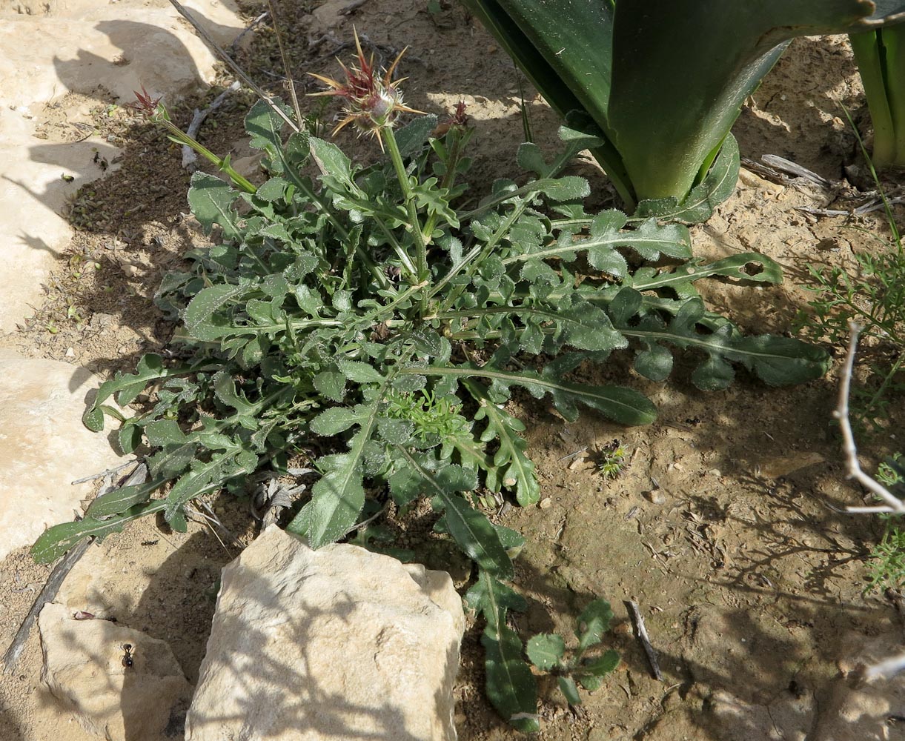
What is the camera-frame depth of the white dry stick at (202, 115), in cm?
67.0
